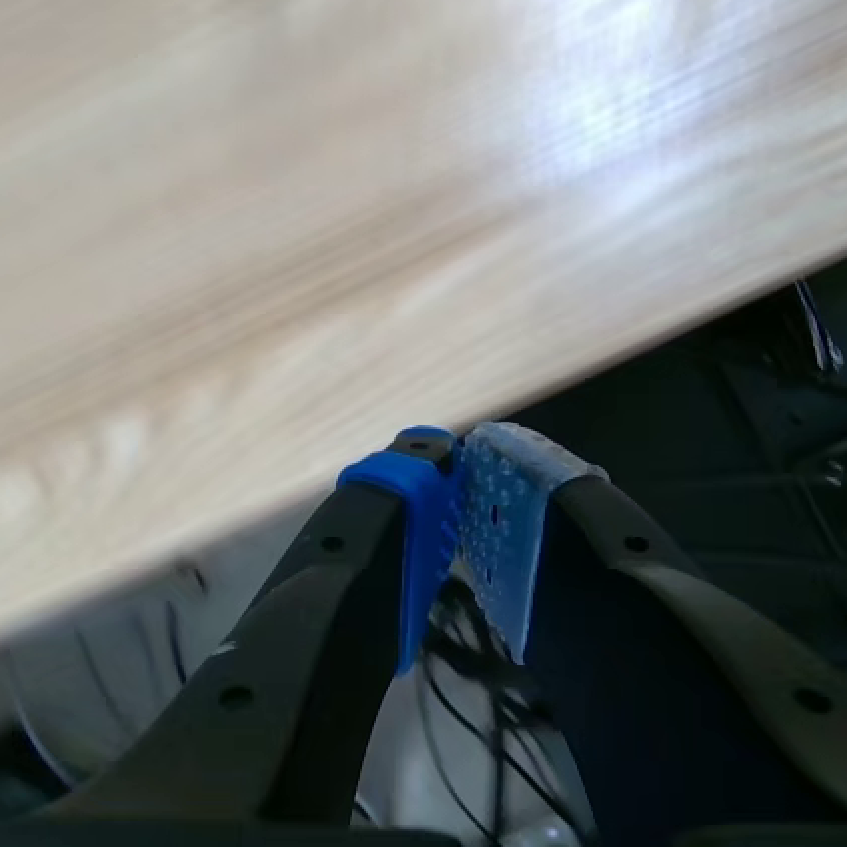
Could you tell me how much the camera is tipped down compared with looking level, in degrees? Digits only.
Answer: 80
